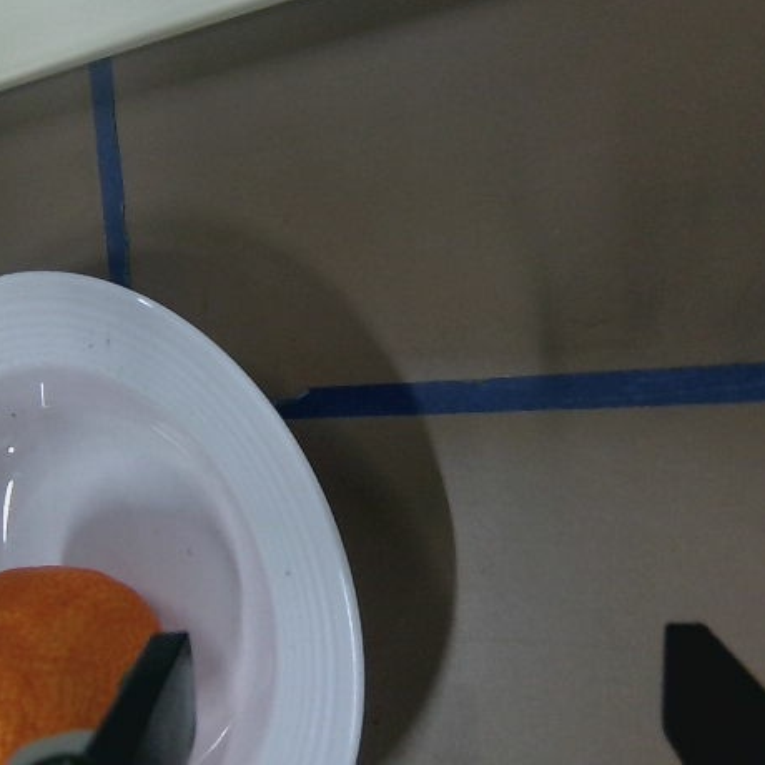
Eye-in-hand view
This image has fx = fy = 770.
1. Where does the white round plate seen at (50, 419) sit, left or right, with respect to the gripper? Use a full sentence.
The side of the gripper that the white round plate seen at (50, 419) is on is the left.
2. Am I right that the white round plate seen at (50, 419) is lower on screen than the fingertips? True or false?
False.
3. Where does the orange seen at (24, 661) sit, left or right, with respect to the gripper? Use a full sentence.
The side of the gripper that the orange seen at (24, 661) is on is the left.
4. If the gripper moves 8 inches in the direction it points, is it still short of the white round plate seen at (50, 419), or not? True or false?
False
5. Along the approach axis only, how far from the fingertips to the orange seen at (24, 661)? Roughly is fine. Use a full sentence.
The gripper's remaining advance to be level with the orange seen at (24, 661) is 0.06 metres.
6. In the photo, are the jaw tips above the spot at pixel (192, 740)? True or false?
True.
